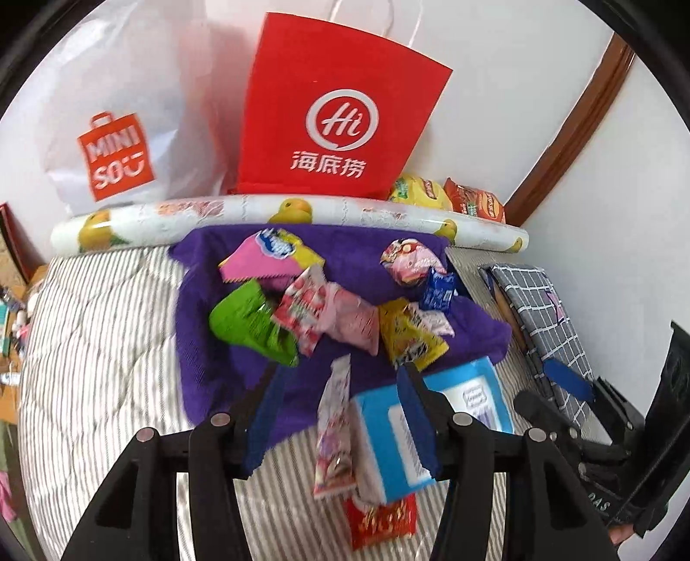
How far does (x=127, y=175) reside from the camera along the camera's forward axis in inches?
7.89

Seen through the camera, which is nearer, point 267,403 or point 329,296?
point 267,403

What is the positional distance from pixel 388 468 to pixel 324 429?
0.05m

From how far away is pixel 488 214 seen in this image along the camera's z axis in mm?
531

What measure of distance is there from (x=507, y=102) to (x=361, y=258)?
17.99 inches

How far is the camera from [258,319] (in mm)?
202

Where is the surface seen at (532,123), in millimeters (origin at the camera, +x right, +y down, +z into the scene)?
(427, -370, 418)

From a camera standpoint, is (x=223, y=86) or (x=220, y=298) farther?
(x=223, y=86)

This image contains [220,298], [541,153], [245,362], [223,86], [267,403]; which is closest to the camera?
[267,403]

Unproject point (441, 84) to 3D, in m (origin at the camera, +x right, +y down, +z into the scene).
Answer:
(0.119, -0.246, 0.250)

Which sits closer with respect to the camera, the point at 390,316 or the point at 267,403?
the point at 267,403

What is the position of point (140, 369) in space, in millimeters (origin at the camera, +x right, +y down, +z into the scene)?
(-188, 77, 181)

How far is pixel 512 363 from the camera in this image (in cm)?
32.7

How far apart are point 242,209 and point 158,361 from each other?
181 mm

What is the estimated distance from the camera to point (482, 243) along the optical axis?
457mm

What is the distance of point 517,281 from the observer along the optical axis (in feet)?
1.35

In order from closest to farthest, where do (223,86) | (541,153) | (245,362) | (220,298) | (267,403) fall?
(267,403)
(245,362)
(220,298)
(223,86)
(541,153)

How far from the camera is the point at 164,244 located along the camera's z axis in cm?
26.2

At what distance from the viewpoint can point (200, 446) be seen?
5.8 centimetres

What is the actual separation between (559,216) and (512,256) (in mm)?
212

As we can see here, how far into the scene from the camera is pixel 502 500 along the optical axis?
187 millimetres

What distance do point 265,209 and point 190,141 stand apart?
0.397ft

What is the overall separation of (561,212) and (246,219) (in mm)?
725
